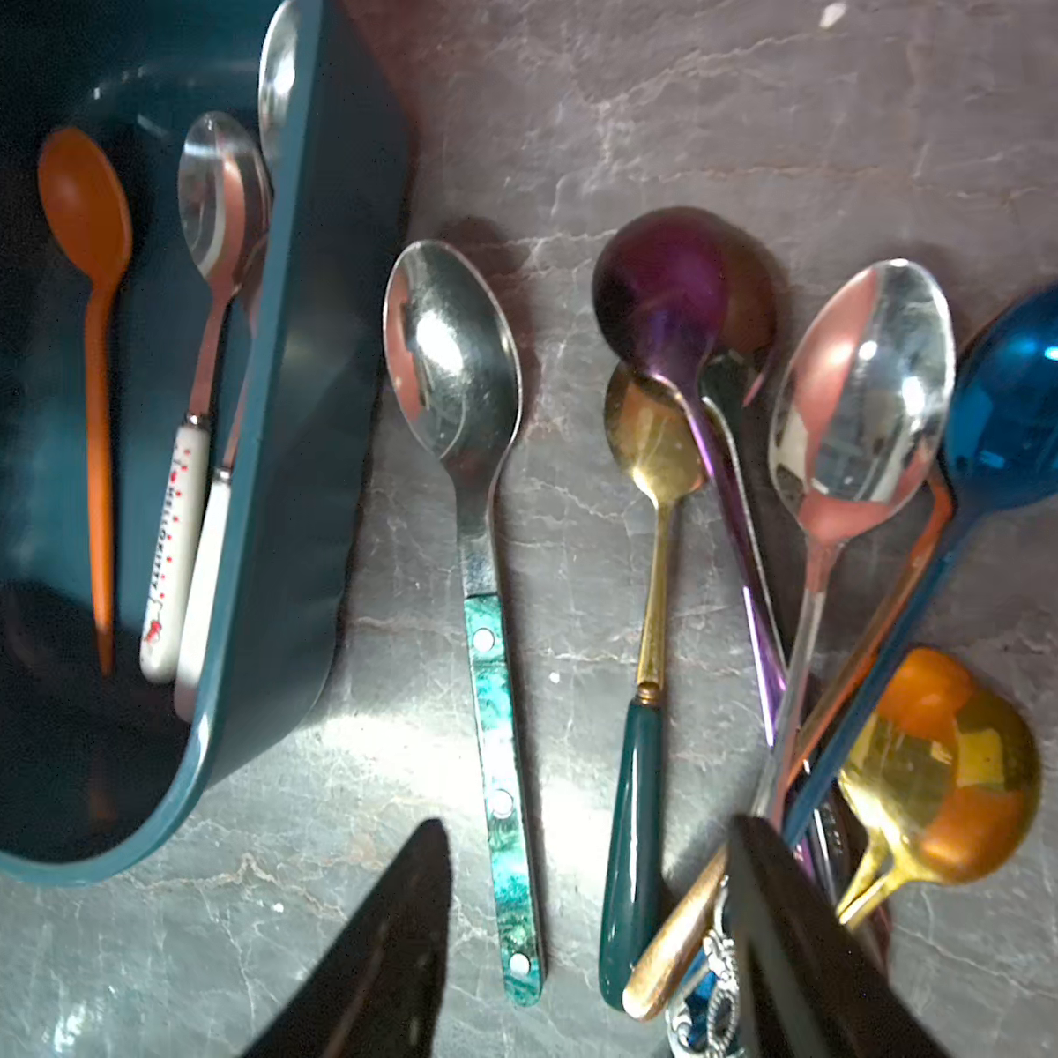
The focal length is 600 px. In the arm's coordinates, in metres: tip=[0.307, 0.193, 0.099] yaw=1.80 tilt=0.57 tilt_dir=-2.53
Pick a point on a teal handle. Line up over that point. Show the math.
Teal handle: at (636, 831)
Going straight down, the gripper lands at: (652, 725)
Gap right in the picture: about -0.005 m
Gap up in the picture: about -0.029 m
Picture right, in the arm's axes = (cos(yaw), sin(yaw)) = (cos(1.80), sin(1.80)) = (-0.227, 0.974)
Picture up, in the arm's axes = (-sin(yaw), cos(yaw)) = (-0.974, -0.227)
Move = gap right * picture right + gap up * picture up = -0.005 * (-0.227, 0.974) + (-0.029) * (-0.974, -0.227) = (0.029, 0.002) m
Goal = tip + move = (0.307, 0.193) + (0.029, 0.002) = (0.336, 0.195) m
Length of the move = sqrt(0.029^2 + 0.002^2) = 0.029 m
Already lined up (within 0.02 m)? 0.029 >= 0.02, so no
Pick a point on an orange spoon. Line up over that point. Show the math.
Orange spoon: at (83, 200)
Going straight down, the gripper lands at: (652, 725)
Gap right in the picture: about -0.196 m
Gap up in the picture: about 0.158 m
Picture right, in the arm's axes = (cos(yaw), sin(yaw)) = (cos(1.80), sin(1.80)) = (-0.227, 0.974)
Picture up, in the arm's axes = (-sin(yaw), cos(yaw)) = (-0.974, -0.227)
Move = gap right * picture right + gap up * picture up = -0.196 * (-0.227, 0.974) + 0.158 * (-0.974, -0.227) = (-0.109, -0.227) m
Goal = tip + move = (0.307, 0.193) + (-0.109, -0.227) = (0.198, -0.034) m
Length of the move = sqrt((-0.109)^2 + (-0.227)^2) = 0.252 m
Already lined up (within 0.02 m)? 0.252 >= 0.02, so no
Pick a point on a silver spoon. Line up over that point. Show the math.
Silver spoon: at (453, 365)
Going straight down, the gripper lands at: (652, 725)
Gap right in the picture: about -0.058 m
Gap up in the picture: about 0.097 m
Picture right, in the arm's axes = (cos(yaw), sin(yaw)) = (cos(1.80), sin(1.80)) = (-0.227, 0.974)
Picture up, in the arm's axes = (-sin(yaw), cos(yaw)) = (-0.974, -0.227)
Move = gap right * picture right + gap up * picture up = -0.058 * (-0.227, 0.974) + 0.097 * (-0.974, -0.227) = (-0.081, -0.079) m
Goal = tip + move = (0.307, 0.193) + (-0.081, -0.079) = (0.226, 0.114) m
Length of the move = sqrt((-0.081)^2 + (-0.079)^2) = 0.113 m
Already lined up (within 0.02 m)? 0.113 >= 0.02, so no
